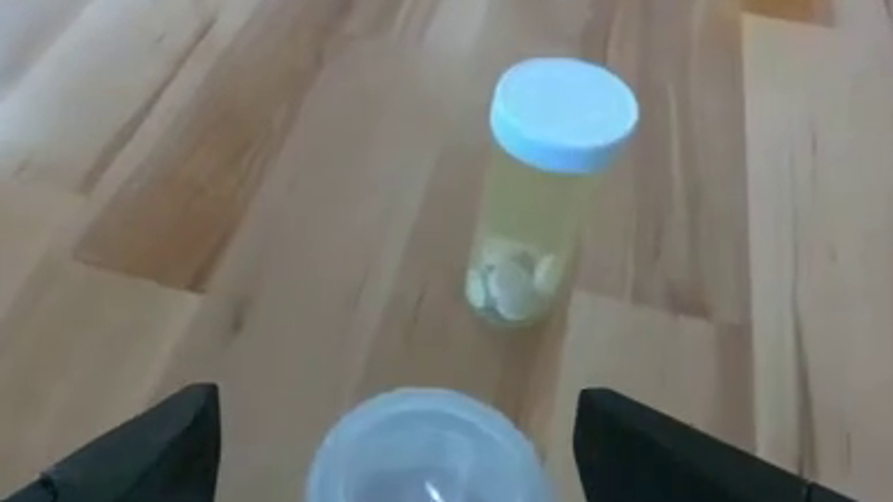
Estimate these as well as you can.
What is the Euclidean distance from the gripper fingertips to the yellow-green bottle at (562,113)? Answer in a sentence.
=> From the fingertips, the distance to the yellow-green bottle at (562,113) comes to 0.067 m.
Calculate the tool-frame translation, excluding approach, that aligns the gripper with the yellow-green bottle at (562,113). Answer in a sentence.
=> The alignment correction needed for the yellow-green bottle at (562,113) in the gripper's own frame is 0.030 m to the right and 0.040 m up.
